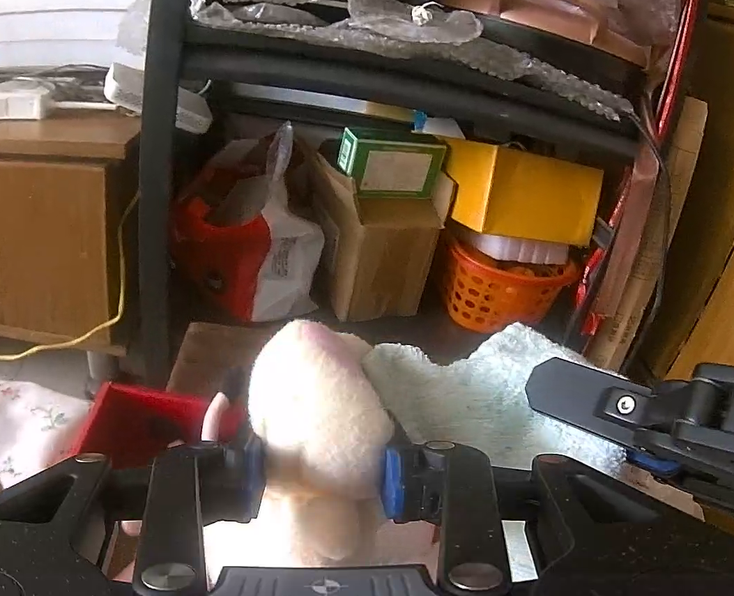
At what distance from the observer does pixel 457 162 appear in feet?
2.20

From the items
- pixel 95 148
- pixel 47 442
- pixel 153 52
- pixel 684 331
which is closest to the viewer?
pixel 47 442

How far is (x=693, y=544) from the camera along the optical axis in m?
0.06

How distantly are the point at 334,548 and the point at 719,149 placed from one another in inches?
33.71

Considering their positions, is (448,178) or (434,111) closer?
(434,111)

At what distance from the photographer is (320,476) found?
11.9 centimetres

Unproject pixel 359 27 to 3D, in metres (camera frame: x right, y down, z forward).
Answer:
(-0.003, -0.251, 0.440)

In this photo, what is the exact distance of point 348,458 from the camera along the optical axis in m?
0.12

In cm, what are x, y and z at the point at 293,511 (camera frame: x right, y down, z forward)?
(-1.7, 5.1, 11.8)

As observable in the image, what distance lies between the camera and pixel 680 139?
0.53m

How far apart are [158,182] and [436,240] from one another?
37.6 centimetres

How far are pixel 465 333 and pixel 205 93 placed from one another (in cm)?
54.6

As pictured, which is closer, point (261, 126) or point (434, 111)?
point (434, 111)

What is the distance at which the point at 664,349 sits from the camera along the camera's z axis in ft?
2.57

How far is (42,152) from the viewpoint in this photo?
18.40 inches

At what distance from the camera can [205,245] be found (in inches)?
23.16

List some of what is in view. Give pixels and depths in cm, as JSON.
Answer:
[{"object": "black shelf", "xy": [159, 110], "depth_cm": 45.6}, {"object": "cream plush toy", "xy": [318, 410], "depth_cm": 12.5}]
